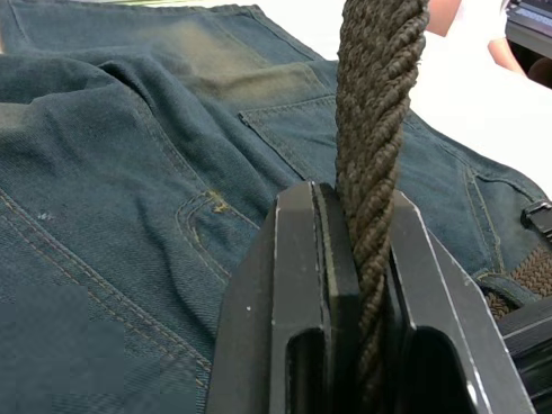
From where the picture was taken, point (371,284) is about 0.062 m away.
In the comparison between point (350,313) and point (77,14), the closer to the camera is point (350,313).
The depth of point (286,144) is 0.335 m.
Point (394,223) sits 0.069 m from the camera.
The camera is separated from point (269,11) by 0.610 m.
